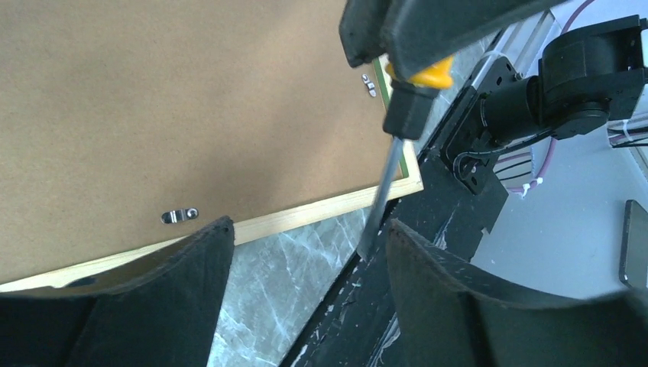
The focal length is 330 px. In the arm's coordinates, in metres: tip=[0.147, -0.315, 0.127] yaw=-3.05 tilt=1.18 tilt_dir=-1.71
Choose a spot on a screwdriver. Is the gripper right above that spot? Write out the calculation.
Screwdriver: at (415, 93)
Going straight down, the gripper lands at: (248, 237)
Error right in the picture ≈ -0.010 m (as if seen from straight overhead; perspective puts the point's pixel right of the landing spot)
Error up in the picture ≈ 0.026 m
Picture right, in the arm's axes = (cos(yaw), sin(yaw)) = (cos(-3.05), sin(-3.05)) = (-0.996, -0.091)
Picture up, in the arm's axes = (-sin(yaw), cos(yaw)) = (0.091, -0.996)
Move = error right * picture right + error up * picture up = -0.010 * (-0.996, -0.091) + 0.026 * (0.091, -0.996) = (0.012, -0.025) m
Goal = tip + move = (0.147, -0.315) + (0.012, -0.025) = (0.159, -0.340) m
Distance to move = sqrt(0.012^2 + (-0.025)^2) = 0.028 m
Lined up (within 0.02 m)? 0.028 >= 0.02, so no
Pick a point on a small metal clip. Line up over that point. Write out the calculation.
Small metal clip: at (183, 214)
Going straight down, the gripper lands at: (248, 237)
Error right in the picture ≈ -0.044 m
Error up in the picture ≈ 0.014 m
Picture right, in the arm's axes = (cos(yaw), sin(yaw)) = (cos(-3.05), sin(-3.05)) = (-0.996, -0.091)
Picture up, in the arm's axes = (-sin(yaw), cos(yaw)) = (0.091, -0.996)
Move = error right * picture right + error up * picture up = -0.044 * (-0.996, -0.091) + 0.014 * (0.091, -0.996) = (0.045, -0.010) m
Goal = tip + move = (0.147, -0.315) + (0.045, -0.010) = (0.192, -0.325) m
Distance to move = sqrt(0.045^2 + (-0.010)^2) = 0.046 m
Lined up before the move (within 0.02 m)? 0.046 >= 0.02, so no
